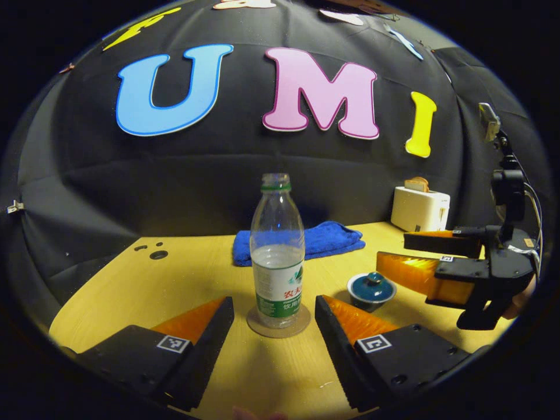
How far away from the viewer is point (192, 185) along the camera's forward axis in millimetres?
445

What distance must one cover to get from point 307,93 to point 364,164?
0.30 metres

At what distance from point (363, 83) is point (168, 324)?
692mm

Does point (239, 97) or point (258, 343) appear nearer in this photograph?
point (258, 343)

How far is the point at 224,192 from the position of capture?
1.559 feet

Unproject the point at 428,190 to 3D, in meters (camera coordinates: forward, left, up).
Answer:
(0.527, -0.544, 0.084)

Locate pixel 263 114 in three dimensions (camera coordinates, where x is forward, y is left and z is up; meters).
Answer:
(0.399, 0.036, 0.259)

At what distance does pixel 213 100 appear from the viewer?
13.74 inches

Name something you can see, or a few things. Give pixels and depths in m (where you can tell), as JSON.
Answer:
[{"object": "round coaster", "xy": [277, 331], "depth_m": 0.207}, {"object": "dark blue teacup", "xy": [369, 290]}, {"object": "clear water bottle", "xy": [278, 250]}]

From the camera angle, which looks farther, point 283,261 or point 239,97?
point 239,97

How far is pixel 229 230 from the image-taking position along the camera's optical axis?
538mm

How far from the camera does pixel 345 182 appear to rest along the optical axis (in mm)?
546

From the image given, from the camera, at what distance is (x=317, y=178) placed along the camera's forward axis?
0.52m

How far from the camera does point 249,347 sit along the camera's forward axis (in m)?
0.18

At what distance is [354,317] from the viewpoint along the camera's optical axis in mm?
101

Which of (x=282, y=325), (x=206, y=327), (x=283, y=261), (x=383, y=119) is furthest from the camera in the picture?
(x=383, y=119)

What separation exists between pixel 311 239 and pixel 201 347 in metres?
0.42

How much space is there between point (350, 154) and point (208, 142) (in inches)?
15.29
